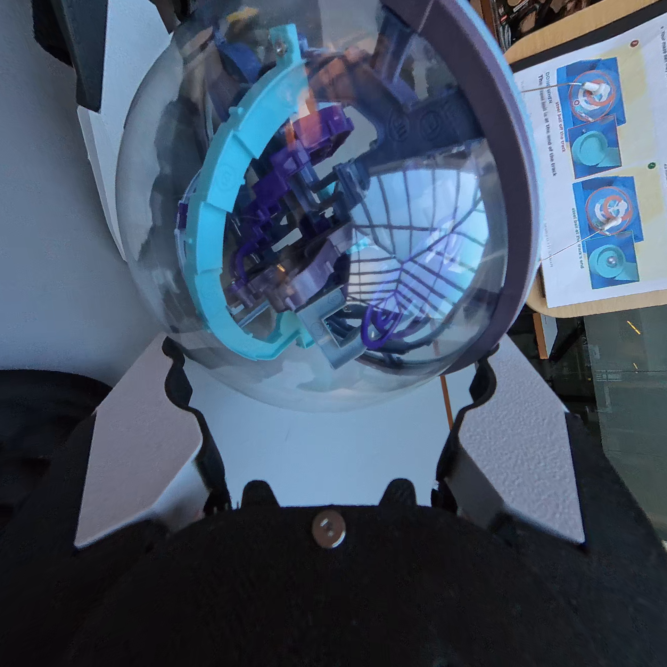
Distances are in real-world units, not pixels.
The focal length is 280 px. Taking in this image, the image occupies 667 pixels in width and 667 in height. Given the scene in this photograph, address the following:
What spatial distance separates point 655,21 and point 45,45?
531 millimetres

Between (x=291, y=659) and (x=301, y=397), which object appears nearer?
(x=291, y=659)

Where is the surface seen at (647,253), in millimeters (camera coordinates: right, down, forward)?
(351, -89, 312)

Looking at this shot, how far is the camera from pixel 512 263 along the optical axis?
0.276 feet

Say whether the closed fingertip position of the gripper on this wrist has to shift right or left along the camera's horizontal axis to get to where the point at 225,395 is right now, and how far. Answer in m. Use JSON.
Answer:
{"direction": "left", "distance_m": 0.069}

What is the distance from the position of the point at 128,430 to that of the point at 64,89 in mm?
182

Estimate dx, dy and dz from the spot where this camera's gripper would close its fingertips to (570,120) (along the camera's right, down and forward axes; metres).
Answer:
(0.276, -0.234, 0.171)

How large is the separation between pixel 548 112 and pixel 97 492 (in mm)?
500

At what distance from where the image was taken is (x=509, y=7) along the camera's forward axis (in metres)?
1.466

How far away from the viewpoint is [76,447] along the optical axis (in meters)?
0.068

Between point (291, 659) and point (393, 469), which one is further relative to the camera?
point (393, 469)

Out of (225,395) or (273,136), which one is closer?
(273,136)

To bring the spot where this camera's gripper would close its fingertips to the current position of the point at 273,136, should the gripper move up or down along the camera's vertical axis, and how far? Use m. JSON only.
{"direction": "up", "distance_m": 0.045}

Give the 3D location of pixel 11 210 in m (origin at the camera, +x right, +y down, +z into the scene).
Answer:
(-0.141, -0.054, 0.123)

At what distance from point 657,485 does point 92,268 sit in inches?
174.75

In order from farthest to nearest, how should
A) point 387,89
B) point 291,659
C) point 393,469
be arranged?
point 393,469, point 387,89, point 291,659

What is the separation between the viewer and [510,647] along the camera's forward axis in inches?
1.50

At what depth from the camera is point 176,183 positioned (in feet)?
0.290

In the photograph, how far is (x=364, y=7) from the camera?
0.071 m

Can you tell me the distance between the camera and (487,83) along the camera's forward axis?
0.066 meters

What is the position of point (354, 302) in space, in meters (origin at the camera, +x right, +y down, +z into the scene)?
(0.007, -0.010, 0.091)

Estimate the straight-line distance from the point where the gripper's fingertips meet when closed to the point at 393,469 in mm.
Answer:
242

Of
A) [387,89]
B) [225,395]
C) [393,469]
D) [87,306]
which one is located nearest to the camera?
[387,89]

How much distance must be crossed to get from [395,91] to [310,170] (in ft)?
0.098

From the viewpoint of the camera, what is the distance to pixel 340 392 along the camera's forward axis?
108 millimetres

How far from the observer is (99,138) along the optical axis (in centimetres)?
10.8

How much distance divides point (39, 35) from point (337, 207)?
13.2 centimetres
